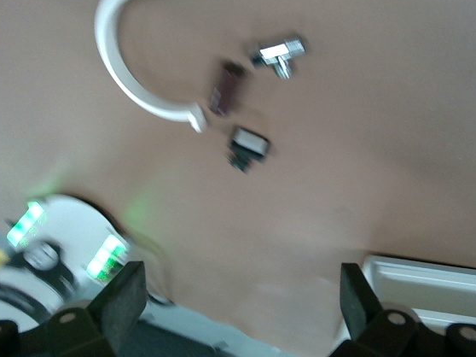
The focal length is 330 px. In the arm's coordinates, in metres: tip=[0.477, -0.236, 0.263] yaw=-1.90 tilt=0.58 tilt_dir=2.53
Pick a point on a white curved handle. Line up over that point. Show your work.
White curved handle: at (113, 43)
Where the gripper would land: (295, 69)
Error right in the image: about -0.219 m
Error up in the image: about 0.023 m
Image right, in the arm's axes = (cos(yaw), sin(yaw)) = (cos(-1.90), sin(-1.90)) = (-0.323, -0.946)
Image up, in the arm's axes = (-sin(yaw), cos(yaw)) = (0.946, -0.323)
Move = error right * image right + error up * image up = -0.219 * (-0.323, -0.946) + 0.023 * (0.946, -0.323) = (0.092, 0.200) m
Target = tip + move = (0.477, -0.236) + (0.092, 0.200) = (0.569, -0.036) m
Length of the move = sqrt(0.092^2 + 0.200^2) = 0.220 m
Lined up before moving (within 0.02 m)? 0.220 >= 0.02, so no
